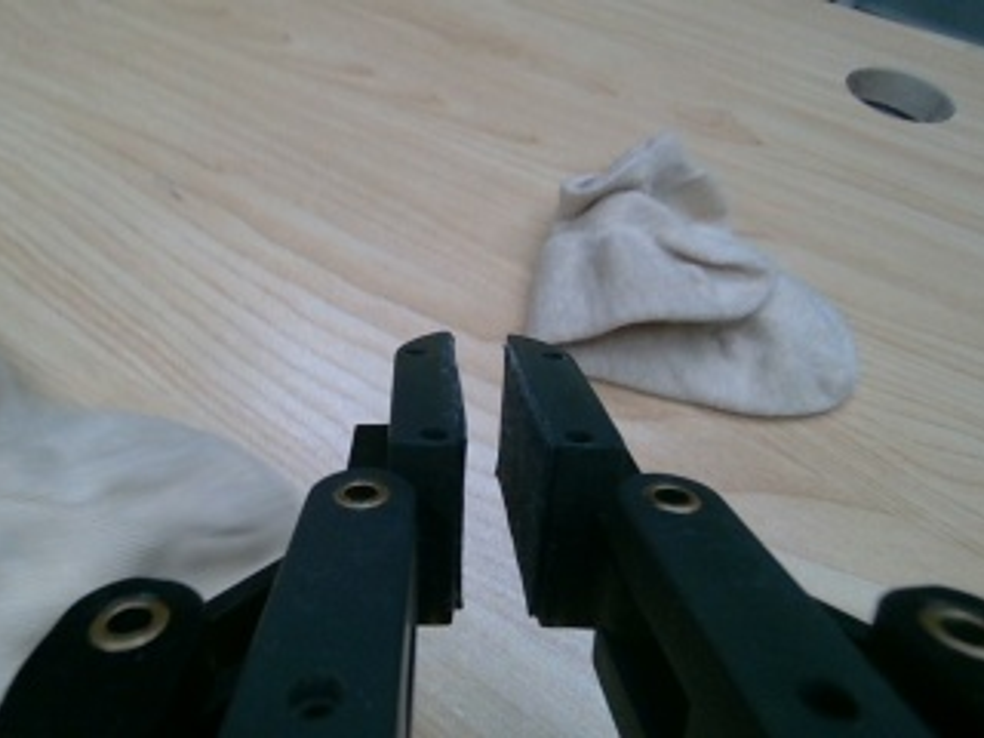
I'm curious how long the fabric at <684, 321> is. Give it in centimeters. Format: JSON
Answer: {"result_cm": 9.6}
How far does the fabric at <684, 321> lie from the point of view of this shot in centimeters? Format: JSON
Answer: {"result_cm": 19.1}
